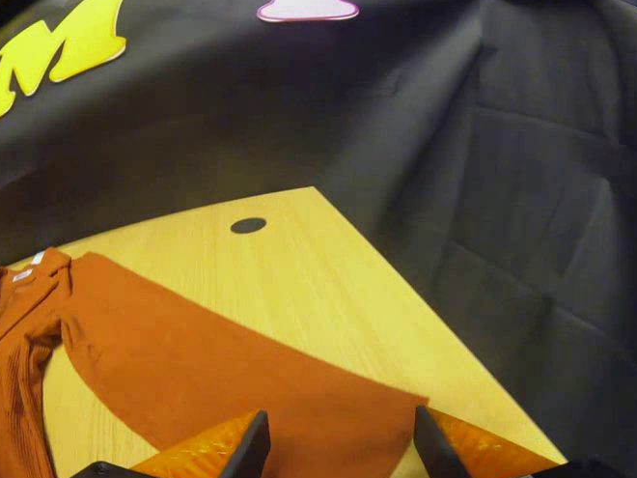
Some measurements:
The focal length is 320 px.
camera depth of the counter at <301, 276> (centimeters) = 31.3
lens-to-point <277, 189> distance (centimeters) = 58.7
point <359, 351> range from camera (centimeters) = 21.1
